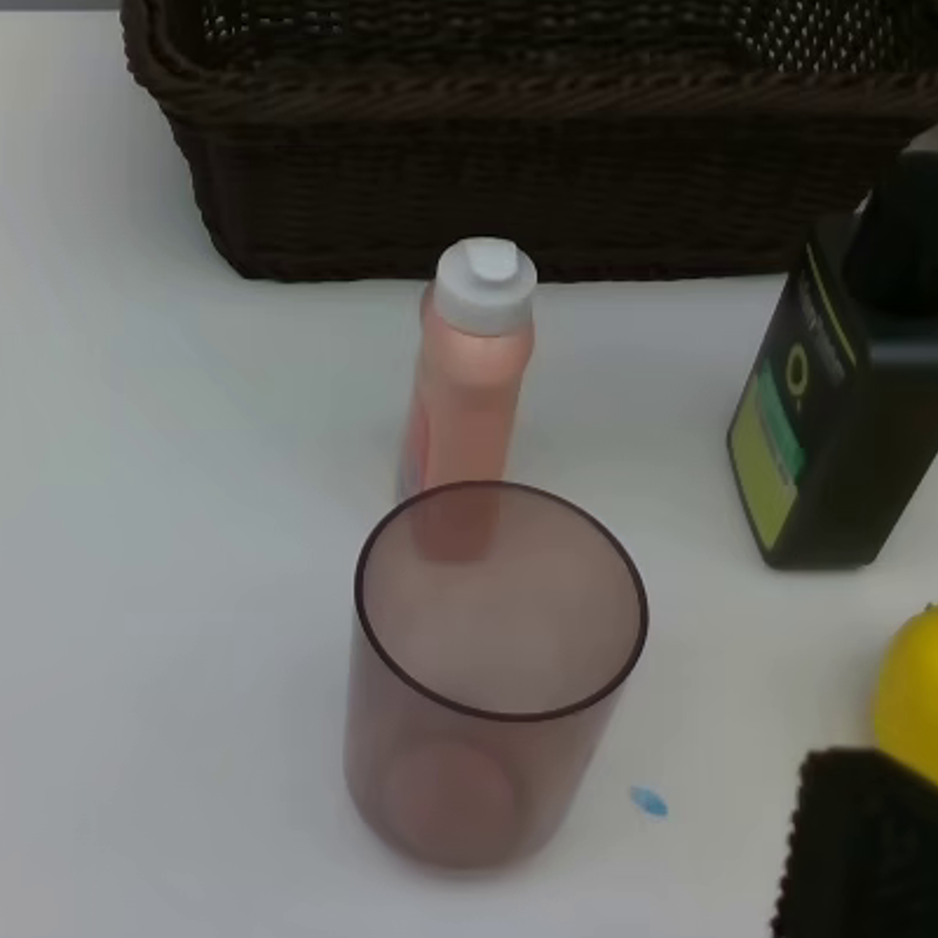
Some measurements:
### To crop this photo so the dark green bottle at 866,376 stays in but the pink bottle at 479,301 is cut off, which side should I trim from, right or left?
Left

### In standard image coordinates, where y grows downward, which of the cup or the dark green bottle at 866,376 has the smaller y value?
The dark green bottle

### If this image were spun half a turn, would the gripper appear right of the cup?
Yes

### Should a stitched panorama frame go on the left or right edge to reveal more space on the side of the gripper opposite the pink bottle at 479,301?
Left

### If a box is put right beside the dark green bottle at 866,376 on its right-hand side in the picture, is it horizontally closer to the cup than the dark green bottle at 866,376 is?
No

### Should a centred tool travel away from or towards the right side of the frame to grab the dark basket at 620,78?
Towards

